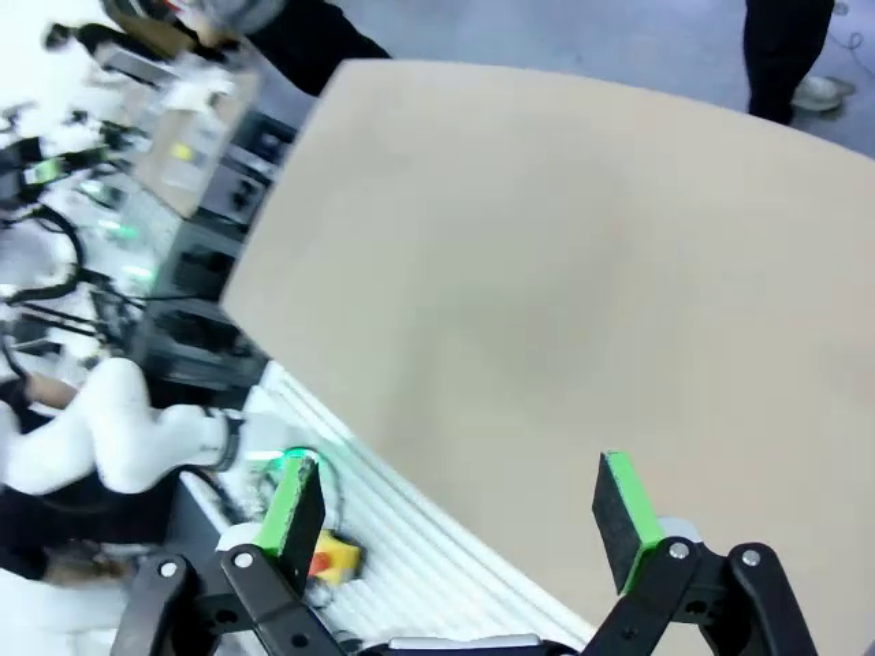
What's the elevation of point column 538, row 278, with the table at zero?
0.0 centimeters
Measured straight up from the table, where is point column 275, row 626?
45.4 centimeters
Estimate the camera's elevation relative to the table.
50.8 centimeters
